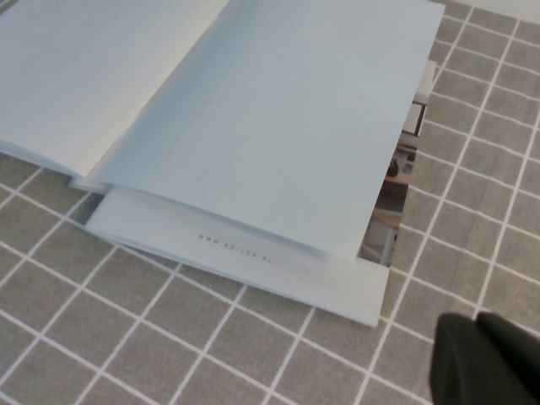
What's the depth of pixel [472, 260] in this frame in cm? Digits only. 36.9
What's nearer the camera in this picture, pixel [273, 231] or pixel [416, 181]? pixel [273, 231]
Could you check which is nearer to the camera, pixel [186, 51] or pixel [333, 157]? pixel [333, 157]
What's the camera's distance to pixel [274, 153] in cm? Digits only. 38.0
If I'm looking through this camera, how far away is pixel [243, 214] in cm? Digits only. 34.9
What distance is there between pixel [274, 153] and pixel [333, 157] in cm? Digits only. 4.4
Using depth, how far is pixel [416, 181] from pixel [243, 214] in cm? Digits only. 15.1
